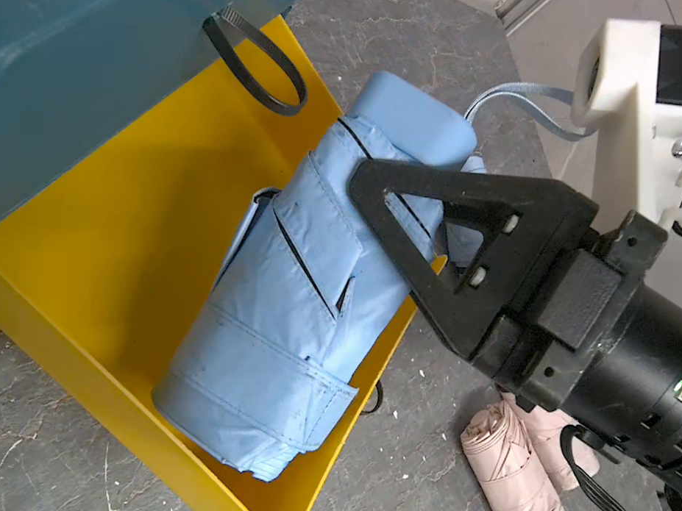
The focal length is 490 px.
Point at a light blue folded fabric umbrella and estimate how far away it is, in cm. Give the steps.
Pixel: (278, 326)
Opposite edges: (215, 457), (421, 91)
Apparent span = √((421 − 215)² + (457 − 91)²) = 420 px
Real span ≈ 15.8 cm
Depth = focal length × real span / apparent span = 490 × 15.8 / 420 = 18.4 cm
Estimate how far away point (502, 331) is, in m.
0.166
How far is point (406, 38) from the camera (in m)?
0.578
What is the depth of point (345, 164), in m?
0.195
